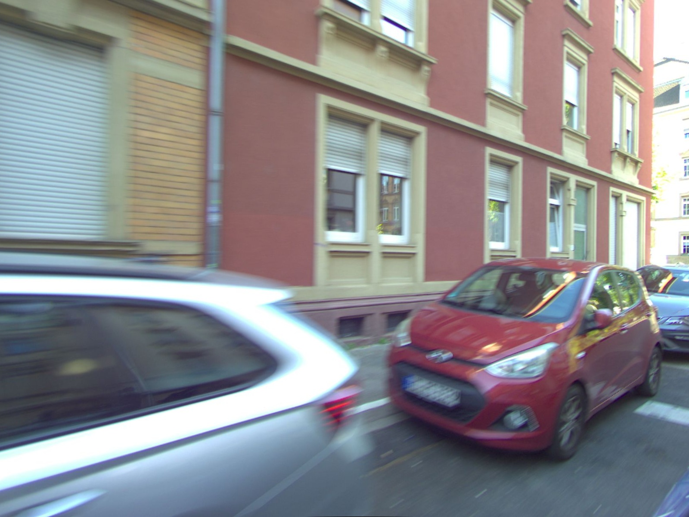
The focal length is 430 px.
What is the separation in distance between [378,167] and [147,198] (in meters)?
3.64

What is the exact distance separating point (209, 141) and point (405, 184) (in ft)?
12.2

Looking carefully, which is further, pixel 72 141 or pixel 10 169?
pixel 72 141

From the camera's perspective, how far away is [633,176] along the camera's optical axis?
1427cm

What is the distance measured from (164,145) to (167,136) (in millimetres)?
114

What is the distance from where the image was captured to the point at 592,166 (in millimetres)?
12016

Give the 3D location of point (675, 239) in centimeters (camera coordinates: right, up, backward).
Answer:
(2840, 156, -3556)

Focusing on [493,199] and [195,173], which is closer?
[195,173]

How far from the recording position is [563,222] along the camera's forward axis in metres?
11.7

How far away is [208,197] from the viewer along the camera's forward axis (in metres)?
5.38

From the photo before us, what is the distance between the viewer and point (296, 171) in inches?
240

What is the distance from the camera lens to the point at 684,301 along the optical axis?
6668 mm

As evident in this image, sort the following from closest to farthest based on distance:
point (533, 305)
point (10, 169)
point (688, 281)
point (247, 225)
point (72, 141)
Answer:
point (10, 169), point (72, 141), point (533, 305), point (247, 225), point (688, 281)

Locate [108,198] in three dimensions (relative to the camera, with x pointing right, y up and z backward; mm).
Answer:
(-2561, 626, -4734)

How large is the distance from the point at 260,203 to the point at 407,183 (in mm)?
3168

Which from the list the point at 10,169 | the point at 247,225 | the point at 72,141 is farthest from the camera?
the point at 247,225

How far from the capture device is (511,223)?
32.6 feet

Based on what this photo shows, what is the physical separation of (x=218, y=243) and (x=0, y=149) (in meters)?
2.28

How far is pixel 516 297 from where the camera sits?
17.3ft

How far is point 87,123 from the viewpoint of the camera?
4751 mm

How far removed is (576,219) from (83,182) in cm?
1201

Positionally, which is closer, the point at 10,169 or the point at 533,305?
the point at 10,169

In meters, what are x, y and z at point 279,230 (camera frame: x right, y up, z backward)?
(-0.90, 0.37, -5.97)
